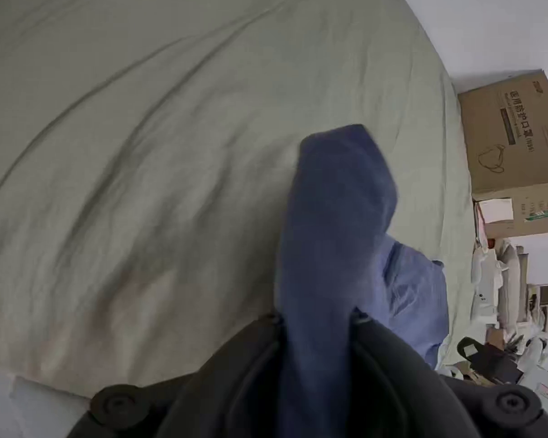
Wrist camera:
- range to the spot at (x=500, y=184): 68.9 centimetres
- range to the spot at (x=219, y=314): 16.4 centimetres
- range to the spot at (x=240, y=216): 18.4 centimetres
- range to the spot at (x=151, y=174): 14.7 centimetres
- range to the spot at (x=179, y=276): 15.2 centimetres
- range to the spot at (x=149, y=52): 14.2 centimetres
